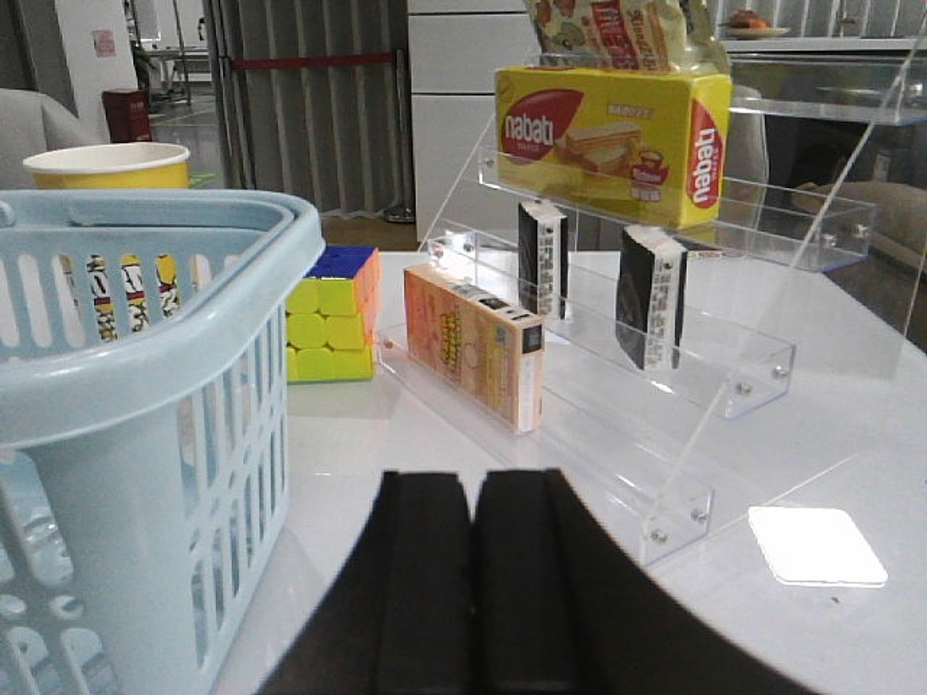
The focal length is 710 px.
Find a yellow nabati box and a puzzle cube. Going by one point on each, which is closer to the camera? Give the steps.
Yellow nabati box: pixel (609, 122), depth ≈ 47.2 cm
Puzzle cube: pixel (330, 310), depth ≈ 55.1 cm
Depths: 47.2 < 55.1
Closer: yellow nabati box
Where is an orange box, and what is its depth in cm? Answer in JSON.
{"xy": [474, 346], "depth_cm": 51.2}
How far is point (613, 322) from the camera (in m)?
0.433
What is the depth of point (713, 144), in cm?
43.7
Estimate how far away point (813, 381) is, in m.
0.576
